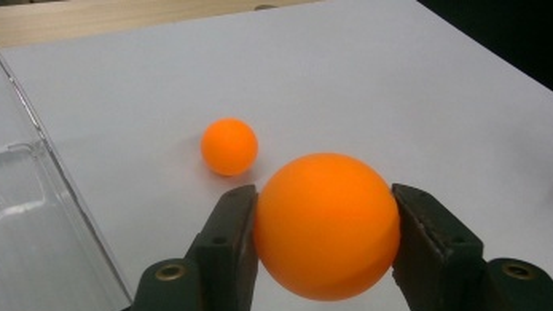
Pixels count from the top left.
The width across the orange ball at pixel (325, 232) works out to 0.033 m.
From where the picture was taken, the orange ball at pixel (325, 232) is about 0.071 m away.
